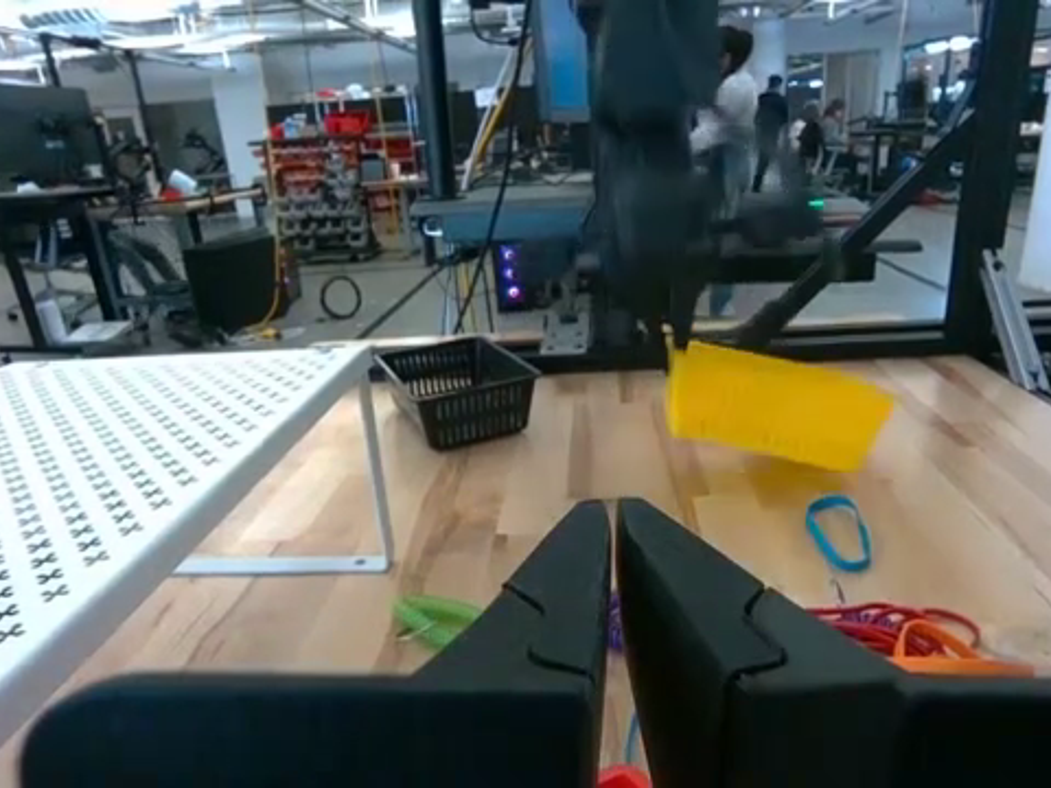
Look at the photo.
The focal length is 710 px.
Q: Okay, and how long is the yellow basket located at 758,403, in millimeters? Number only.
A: 151
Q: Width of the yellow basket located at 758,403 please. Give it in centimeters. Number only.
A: 6.4
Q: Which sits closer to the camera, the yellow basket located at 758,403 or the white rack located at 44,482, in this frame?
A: white rack
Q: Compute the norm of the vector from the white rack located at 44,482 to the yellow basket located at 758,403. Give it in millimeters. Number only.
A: 403
